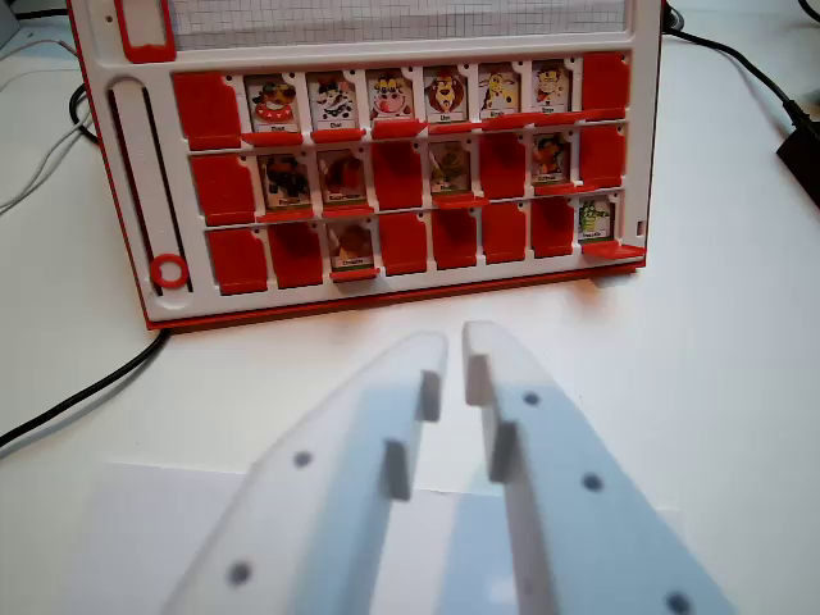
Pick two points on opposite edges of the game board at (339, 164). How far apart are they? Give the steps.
Real size ≈ 30.7 cm
Edge pixels: (106, 164), (651, 164)
Size in the image = 651 − 106 = 545 px
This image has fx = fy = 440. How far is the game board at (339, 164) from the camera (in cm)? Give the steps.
Depth = focal length × real size / size in the image = 440 × 30.7 / 545 = 24.8 cm
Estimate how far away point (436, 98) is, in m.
0.250
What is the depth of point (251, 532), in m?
0.055
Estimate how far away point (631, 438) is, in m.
0.239
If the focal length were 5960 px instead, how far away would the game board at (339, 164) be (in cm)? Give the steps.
Depth = focal length × real size / size in the image = 5960 × 30.7 / 545 = 335.7 cm
